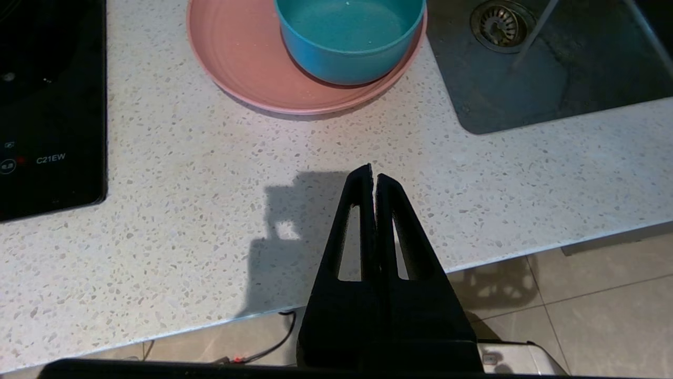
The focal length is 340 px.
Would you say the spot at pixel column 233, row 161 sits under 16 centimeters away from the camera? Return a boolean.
false
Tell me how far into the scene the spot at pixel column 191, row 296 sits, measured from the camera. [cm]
Maybe 24.5 centimeters.
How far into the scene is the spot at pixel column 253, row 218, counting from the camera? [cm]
Estimated at 26.2 centimeters.
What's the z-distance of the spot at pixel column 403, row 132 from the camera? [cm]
That's 28.0 centimeters.
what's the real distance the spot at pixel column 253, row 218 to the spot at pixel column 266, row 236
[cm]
Close to 1.8 centimeters.
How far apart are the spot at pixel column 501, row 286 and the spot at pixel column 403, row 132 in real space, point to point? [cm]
Looks like 91.3 centimeters.
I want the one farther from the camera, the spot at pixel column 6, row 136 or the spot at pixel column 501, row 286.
Probably the spot at pixel column 501, row 286.
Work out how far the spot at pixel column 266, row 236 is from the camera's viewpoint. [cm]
Around 25.8 centimeters.
